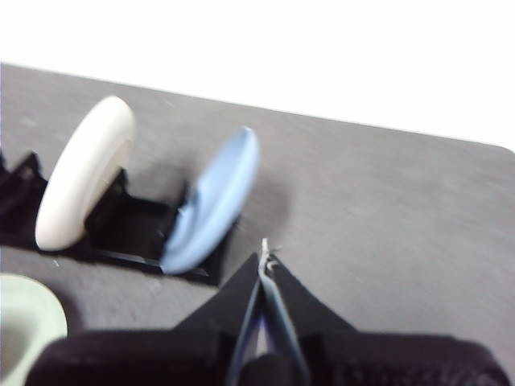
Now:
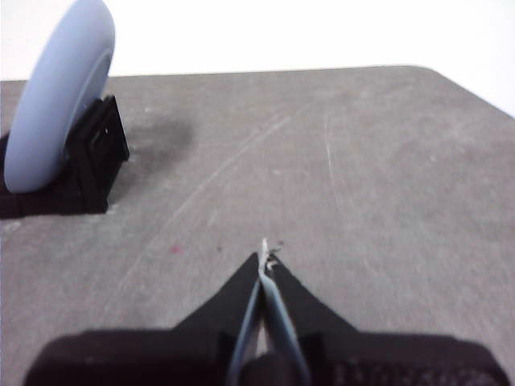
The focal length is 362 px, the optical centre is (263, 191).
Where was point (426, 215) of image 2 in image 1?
hidden
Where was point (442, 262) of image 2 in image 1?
out of view
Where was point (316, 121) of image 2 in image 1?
[400, 213]
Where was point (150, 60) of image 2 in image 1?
[264, 95]
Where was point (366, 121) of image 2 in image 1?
[445, 227]
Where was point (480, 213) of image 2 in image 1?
out of view
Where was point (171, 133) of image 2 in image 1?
[273, 197]
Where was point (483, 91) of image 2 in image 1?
out of view
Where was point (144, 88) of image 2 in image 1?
[254, 125]
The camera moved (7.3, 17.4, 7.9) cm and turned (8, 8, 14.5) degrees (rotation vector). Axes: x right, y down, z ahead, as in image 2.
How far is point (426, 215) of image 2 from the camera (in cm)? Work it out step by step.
Same point in image 1: hidden, so can't triangulate
Estimated depth ≈ 34.2 cm
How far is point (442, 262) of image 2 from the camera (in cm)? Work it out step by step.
Same point in image 1: out of view, so can't triangulate
Estimated depth ≈ 29.0 cm
